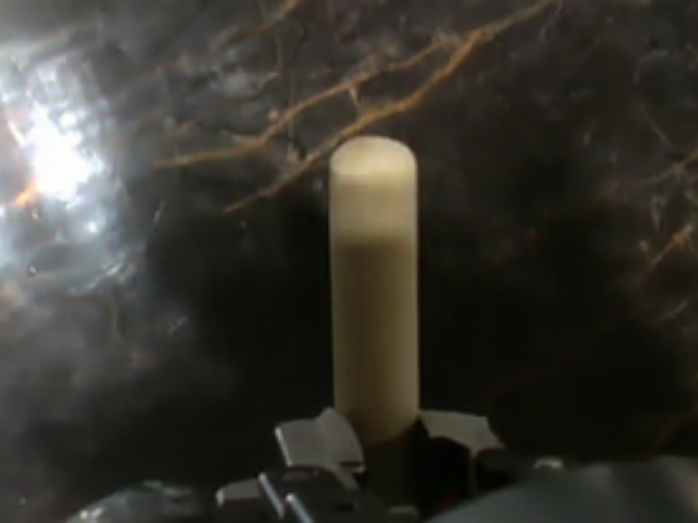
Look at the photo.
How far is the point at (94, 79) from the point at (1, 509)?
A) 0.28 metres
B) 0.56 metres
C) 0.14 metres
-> C
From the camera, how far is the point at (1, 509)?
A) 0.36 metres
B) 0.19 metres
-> A
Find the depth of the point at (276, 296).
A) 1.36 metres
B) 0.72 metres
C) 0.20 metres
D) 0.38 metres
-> D
